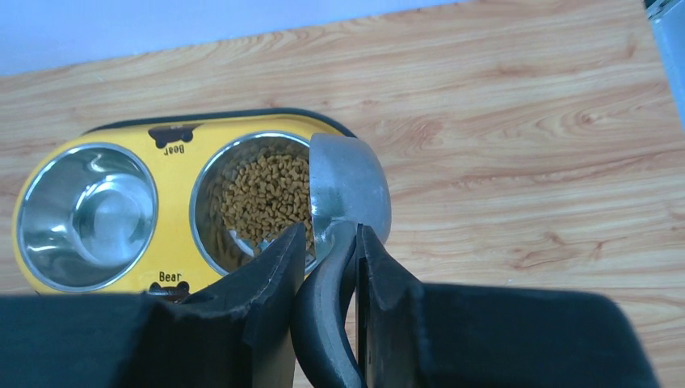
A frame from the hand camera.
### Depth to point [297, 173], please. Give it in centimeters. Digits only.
32.8

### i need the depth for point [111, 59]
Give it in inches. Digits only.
15.7

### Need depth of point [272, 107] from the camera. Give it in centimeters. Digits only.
37.1

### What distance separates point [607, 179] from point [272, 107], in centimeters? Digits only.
34.0

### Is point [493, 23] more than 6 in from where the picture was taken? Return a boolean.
True

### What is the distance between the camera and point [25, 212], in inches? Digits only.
12.8

